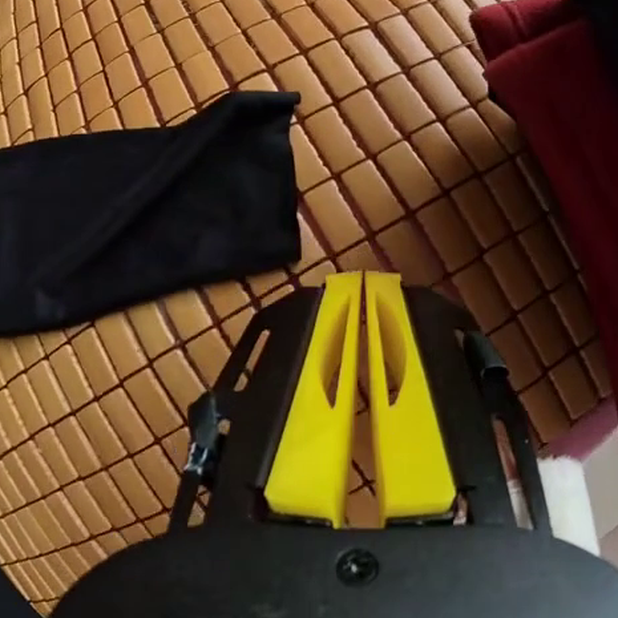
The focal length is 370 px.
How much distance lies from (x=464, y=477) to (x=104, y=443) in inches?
8.93

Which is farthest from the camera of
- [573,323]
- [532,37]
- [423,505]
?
[573,323]

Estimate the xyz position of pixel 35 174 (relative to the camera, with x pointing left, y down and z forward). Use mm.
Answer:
(195, -87, 213)

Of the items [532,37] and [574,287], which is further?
[574,287]

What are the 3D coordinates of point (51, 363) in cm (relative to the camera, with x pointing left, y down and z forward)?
(17.1, 3.9, 21.6)

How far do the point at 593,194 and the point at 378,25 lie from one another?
187 millimetres

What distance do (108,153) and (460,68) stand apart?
0.771ft

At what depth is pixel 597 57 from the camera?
8.6 centimetres

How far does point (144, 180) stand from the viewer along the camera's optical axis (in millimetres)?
207

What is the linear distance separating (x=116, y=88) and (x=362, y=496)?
1.009ft

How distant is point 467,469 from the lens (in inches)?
2.39

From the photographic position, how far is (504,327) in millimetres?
194

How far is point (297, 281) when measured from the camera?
204 millimetres

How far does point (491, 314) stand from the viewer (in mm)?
195

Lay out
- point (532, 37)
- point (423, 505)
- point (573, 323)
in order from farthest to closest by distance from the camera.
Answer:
point (573, 323) → point (532, 37) → point (423, 505)

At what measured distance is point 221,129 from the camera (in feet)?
0.67

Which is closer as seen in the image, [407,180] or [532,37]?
[532,37]

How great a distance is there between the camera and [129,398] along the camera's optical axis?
21.1 cm

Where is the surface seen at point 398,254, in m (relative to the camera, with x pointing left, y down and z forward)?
(-0.049, -0.030, 0.198)

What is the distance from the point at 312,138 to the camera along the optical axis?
0.20 metres

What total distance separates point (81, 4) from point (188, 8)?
116mm

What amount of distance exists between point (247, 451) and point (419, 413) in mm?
35

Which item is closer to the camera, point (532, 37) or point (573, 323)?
point (532, 37)
